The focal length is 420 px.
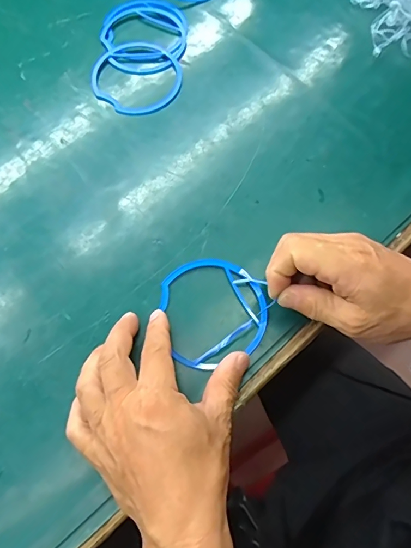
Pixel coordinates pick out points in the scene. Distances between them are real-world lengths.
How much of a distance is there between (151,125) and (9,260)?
19.1cm

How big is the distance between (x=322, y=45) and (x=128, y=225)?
0.30m

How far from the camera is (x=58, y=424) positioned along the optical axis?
32.2 centimetres

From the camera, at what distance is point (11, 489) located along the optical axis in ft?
0.99

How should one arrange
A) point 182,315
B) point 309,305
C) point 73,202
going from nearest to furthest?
point 309,305
point 182,315
point 73,202

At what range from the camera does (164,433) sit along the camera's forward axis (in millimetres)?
261

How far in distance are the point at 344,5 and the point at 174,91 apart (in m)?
0.23

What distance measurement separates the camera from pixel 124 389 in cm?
28.8

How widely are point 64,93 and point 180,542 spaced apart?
420 mm

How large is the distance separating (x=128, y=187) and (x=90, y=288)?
0.11 metres

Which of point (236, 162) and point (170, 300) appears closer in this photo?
point (170, 300)

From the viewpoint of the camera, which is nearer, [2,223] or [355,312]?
[355,312]

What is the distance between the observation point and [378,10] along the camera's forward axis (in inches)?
18.51

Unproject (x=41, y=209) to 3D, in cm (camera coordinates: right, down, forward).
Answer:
(-15.1, -5.9, 38.7)

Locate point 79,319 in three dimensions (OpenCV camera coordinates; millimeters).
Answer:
(-106, 38, 352)

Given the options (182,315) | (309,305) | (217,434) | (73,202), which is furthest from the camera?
(73,202)

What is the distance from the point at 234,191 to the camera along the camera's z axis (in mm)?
395

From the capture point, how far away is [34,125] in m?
0.43

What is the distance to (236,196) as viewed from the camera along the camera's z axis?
0.39 m

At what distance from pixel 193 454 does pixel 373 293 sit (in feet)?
0.51

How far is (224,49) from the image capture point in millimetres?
458

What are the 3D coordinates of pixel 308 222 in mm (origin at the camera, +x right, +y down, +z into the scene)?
(95, -47, 387)

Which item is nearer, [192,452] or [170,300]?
[192,452]
